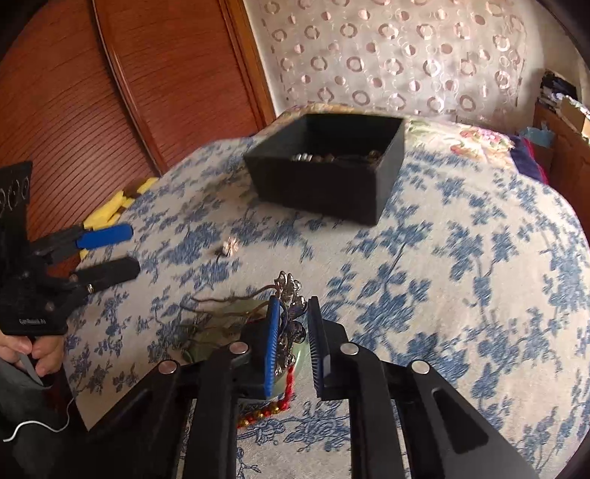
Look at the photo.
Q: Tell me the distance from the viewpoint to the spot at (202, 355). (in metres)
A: 0.138 m
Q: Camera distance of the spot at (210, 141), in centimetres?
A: 102.3 cm
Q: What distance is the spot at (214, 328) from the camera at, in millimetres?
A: 152 mm
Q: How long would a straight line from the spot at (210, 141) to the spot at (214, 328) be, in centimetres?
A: 109.4 cm
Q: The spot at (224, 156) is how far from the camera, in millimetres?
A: 373 mm
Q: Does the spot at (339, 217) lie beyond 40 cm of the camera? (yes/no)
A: no
